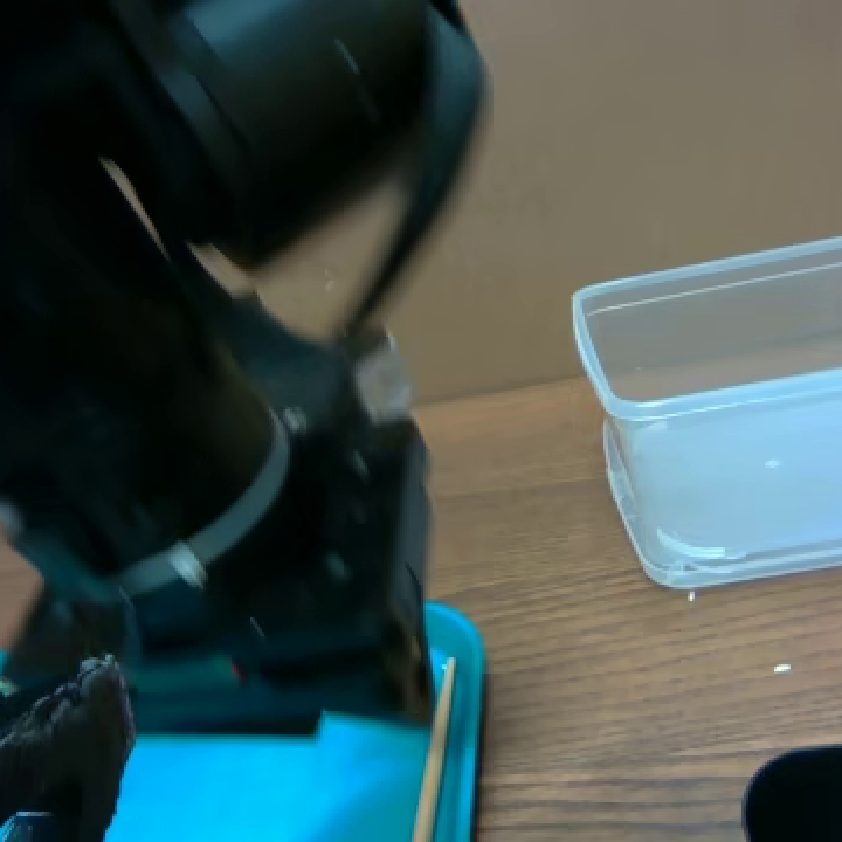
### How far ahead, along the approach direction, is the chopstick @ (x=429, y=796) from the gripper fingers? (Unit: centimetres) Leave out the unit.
13.1

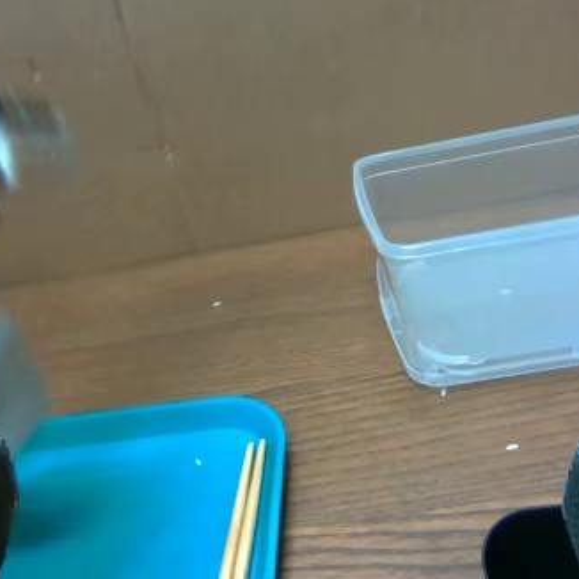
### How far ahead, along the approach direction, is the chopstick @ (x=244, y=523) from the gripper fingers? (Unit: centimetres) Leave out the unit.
14.5

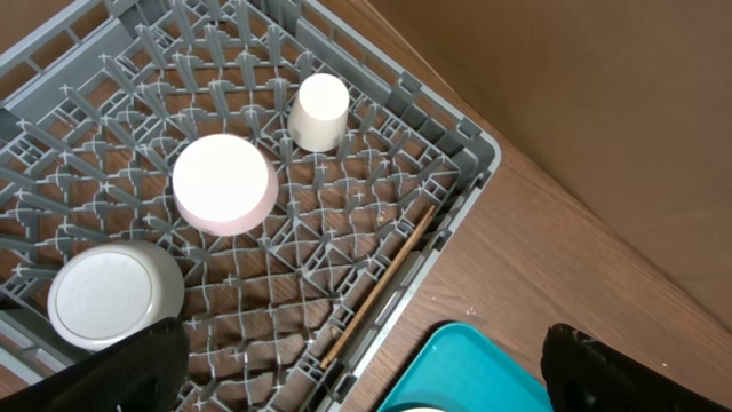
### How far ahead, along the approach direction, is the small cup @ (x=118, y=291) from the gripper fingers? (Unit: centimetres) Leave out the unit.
20.9

